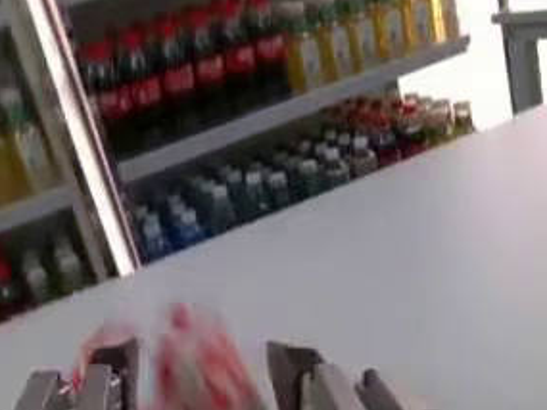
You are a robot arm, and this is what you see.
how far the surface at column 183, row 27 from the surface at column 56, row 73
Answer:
Around 343 millimeters, point to point.
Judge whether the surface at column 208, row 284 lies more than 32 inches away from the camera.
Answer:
No
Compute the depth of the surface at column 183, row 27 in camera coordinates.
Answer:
Somewhere near 1293 millimeters.
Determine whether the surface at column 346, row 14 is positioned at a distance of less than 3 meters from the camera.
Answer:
Yes
